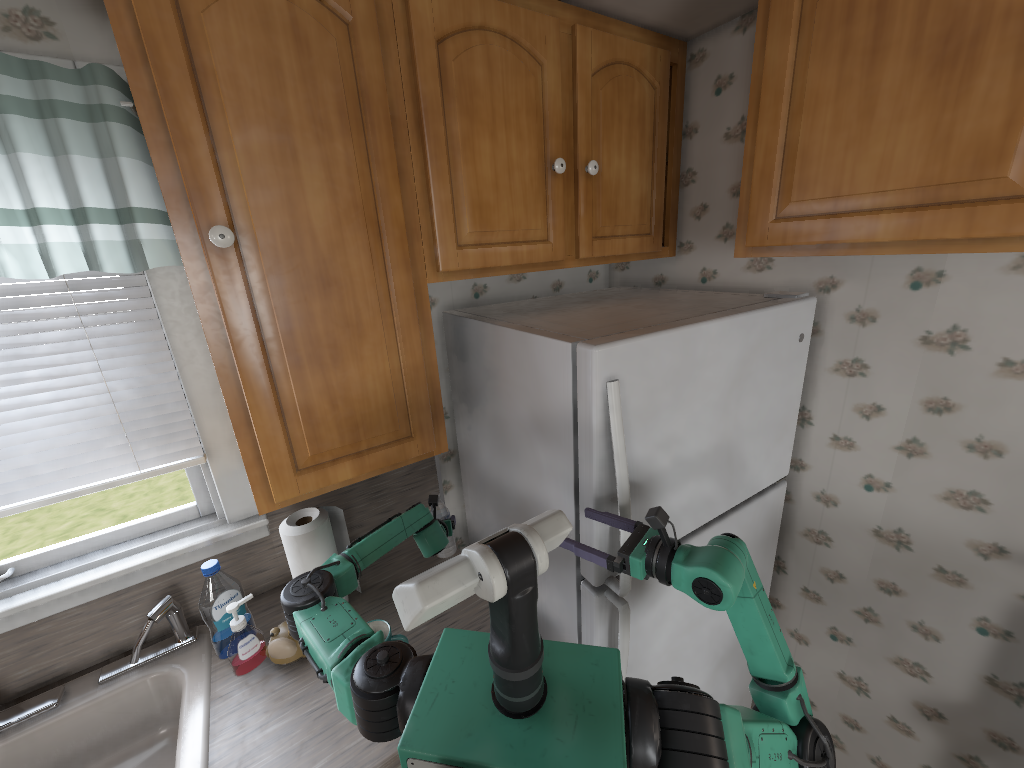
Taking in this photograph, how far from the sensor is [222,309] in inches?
28.85

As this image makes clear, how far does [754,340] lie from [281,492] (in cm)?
110.2

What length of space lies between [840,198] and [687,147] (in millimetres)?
677

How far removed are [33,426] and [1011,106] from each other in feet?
5.74

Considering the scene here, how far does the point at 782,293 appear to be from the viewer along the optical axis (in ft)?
3.62

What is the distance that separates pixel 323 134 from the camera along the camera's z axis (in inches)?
29.83

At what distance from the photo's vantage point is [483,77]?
2.944ft

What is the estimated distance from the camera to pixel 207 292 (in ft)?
2.40

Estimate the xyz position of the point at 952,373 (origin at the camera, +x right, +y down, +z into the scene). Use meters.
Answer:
(0.985, -0.023, 0.926)

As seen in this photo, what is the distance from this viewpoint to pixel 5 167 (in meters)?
0.71

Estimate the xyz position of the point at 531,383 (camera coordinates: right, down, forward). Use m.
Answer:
(0.044, -0.001, 0.925)

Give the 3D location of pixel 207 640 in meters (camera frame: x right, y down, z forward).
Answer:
(-0.771, 0.649, 1.048)

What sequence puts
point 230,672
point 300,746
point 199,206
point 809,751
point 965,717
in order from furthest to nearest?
point 965,717 → point 230,672 → point 300,746 → point 199,206 → point 809,751

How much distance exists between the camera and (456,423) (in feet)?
4.61

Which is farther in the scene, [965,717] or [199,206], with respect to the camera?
[965,717]

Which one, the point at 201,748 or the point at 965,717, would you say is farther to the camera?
the point at 965,717

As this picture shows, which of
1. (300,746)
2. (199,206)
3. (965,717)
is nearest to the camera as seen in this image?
(199,206)

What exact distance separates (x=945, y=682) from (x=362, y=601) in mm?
1540

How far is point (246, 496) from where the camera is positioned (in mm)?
1107

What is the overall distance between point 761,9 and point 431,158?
709mm

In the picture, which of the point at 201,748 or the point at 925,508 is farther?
the point at 925,508

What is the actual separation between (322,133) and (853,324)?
1.29 metres

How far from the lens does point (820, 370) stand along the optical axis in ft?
3.74
